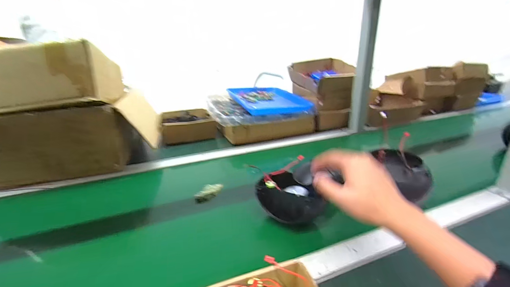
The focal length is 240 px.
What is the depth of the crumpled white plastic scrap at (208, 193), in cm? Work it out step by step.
Opposite edges: (195, 201), (222, 184)
Physical size ≈ 7.2 cm
Size in the image = √((222 - 195)² + (201 - 184)²) = 32 px
Distance = focal length × physical size / size in the image = 240 × 7.2 / 32 = 54.0 cm
